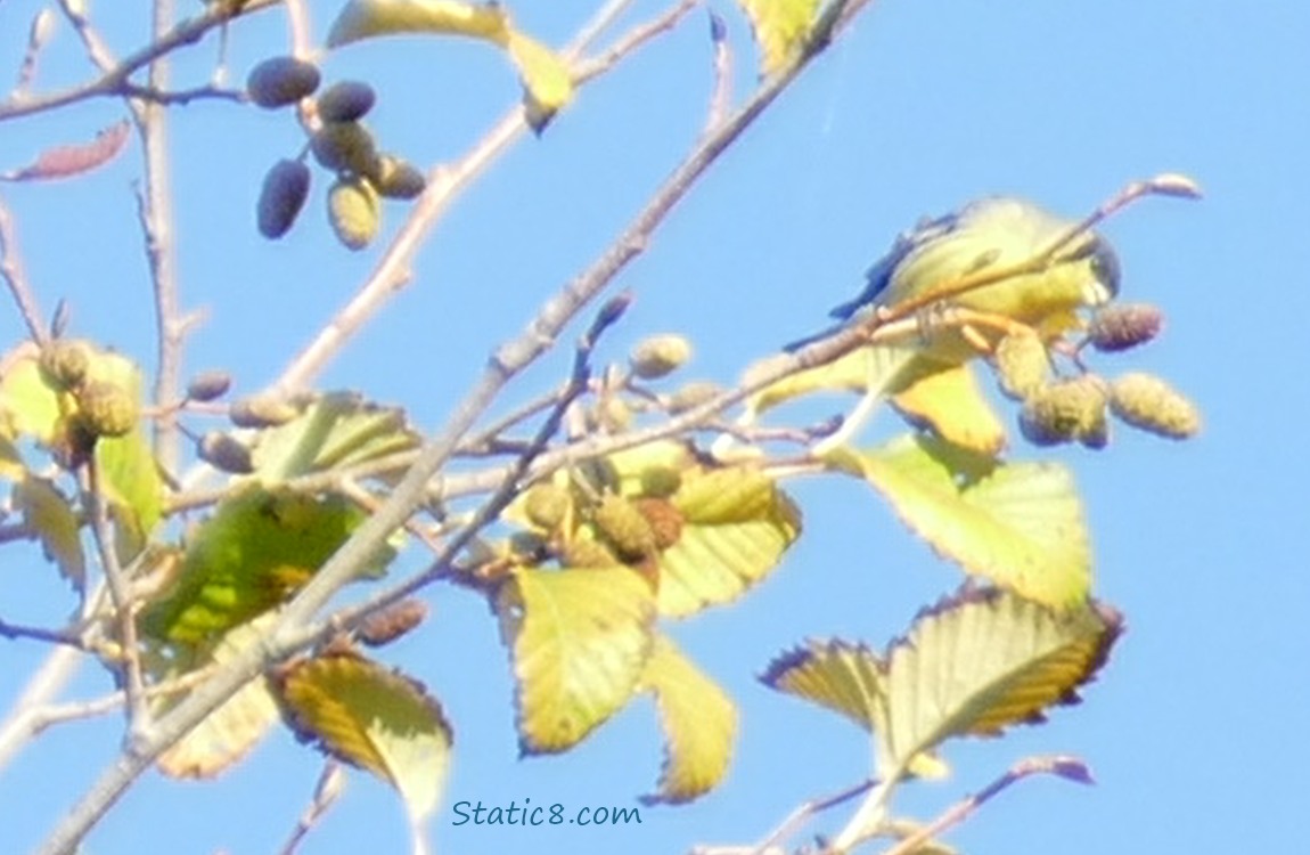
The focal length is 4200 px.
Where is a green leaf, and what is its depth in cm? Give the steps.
Position in the image: (988, 515)
Edges: (838, 450), (1090, 566)
Span in the image = sqrt((1090 - 838)^2 + (566 - 450)^2) = 277 px
Real span ≈ 5.8 cm
Depth = focal length * real span / span in the image = 4200 * 5.8 / 277 = 87.9 cm
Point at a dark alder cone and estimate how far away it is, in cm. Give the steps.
Position in the image: (1124, 327)
Edges: (1088, 336), (1163, 316)
Span in the image = sqrt((1163 - 1088)^2 + (336 - 316)^2) = 78 px
Real span ≈ 1.6 cm
Depth = focal length * real span / span in the image = 4200 * 1.6 / 78 = 86.2 cm
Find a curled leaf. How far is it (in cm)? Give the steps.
Position in the image: (373, 723)
Edges: (293, 666), (444, 775)
Span in the image = sqrt((444 - 293)^2 + (775 - 666)^2) = 186 px
Real span ≈ 3.9 cm
Depth = focal length * real span / span in the image = 4200 * 3.9 / 186 = 88.1 cm
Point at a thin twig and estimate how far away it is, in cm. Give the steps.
Position in the image: (119, 601)
Edges: (92, 454), (141, 738)
Span in the image = sqrt((141 - 92)^2 + (738 - 454)^2) = 288 px
Real span ≈ 5.6 cm
Depth = focal length * real span / span in the image = 4200 * 5.6 / 288 = 81.7 cm
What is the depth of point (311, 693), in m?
0.878
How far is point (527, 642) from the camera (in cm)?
84.4
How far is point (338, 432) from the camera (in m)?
0.888
